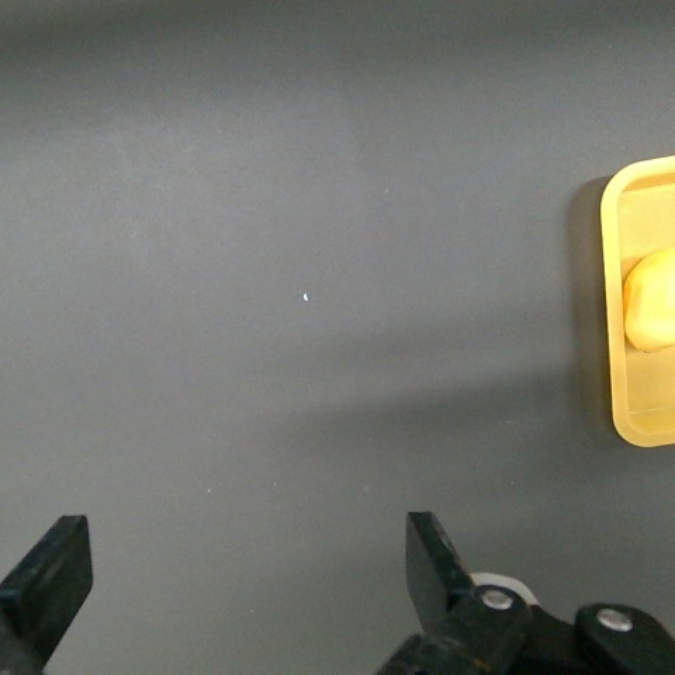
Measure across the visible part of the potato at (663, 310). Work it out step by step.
Physical size ≈ 8.4 cm
Edges: (660, 251), (665, 347)
Apparent size = √((665 - 660)² + (347 - 251)²) = 96 px
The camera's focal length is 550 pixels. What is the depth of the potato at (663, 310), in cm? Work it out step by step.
Distance from the camera = focal length × physical size / apparent size = 550 × 8.4 / 96 = 48.1 cm
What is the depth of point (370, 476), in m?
0.546
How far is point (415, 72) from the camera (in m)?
0.479
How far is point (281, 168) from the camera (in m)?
0.494
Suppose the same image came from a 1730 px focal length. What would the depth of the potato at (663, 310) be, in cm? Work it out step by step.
Distance from the camera = focal length × physical size / apparent size = 1730 × 8.4 / 96 = 151.4 cm
